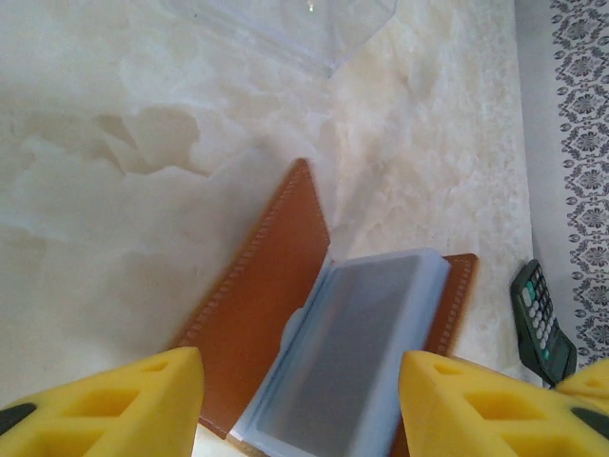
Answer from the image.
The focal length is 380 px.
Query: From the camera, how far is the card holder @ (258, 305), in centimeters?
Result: 13.8 cm
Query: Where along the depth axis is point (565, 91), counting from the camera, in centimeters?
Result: 59.4 cm
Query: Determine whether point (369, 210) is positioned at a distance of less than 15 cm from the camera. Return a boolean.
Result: False
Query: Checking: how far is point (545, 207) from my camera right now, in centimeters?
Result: 61.0 cm
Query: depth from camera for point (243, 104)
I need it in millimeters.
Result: 172 mm
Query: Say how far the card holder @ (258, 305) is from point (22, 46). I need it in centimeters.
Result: 11.1 cm
